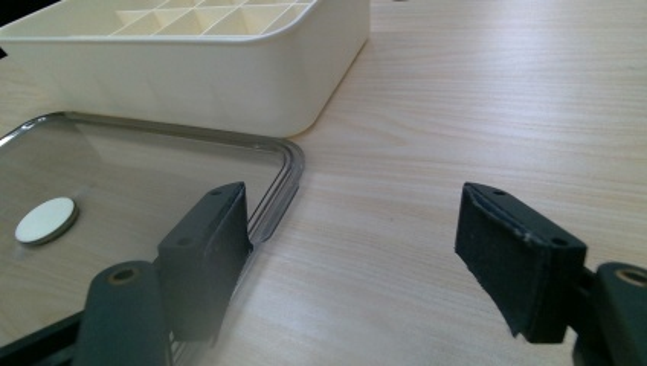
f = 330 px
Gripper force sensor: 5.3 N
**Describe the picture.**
A black two-fingered gripper is open over a light wood-grain table with a clear tray holding a round white disc and a cream box divided into compartments.

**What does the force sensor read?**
The gripper force sensor reads 5.3 N.

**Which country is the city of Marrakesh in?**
Morocco

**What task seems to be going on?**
Possibly picking up or sorting small items

**Judging from the image, how far is the box near (214, 78) from the surface at (128, 22) in inches? Reply in plain English.**
In the real scene, the box near (214, 78) and the surface at (128, 22) are separated by 9.7 inches, point to point.

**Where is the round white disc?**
It is in the clear tray.

